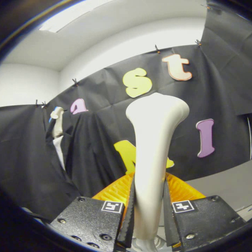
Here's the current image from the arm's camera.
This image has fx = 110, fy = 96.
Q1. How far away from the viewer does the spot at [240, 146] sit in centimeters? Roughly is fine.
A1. 45 cm

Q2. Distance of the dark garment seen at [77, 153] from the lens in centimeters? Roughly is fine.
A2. 40 cm

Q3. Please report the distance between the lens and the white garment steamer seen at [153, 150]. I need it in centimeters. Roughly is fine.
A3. 11 cm

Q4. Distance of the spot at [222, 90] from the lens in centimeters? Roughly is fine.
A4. 49 cm

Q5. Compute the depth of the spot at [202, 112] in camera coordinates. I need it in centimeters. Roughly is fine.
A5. 58 cm

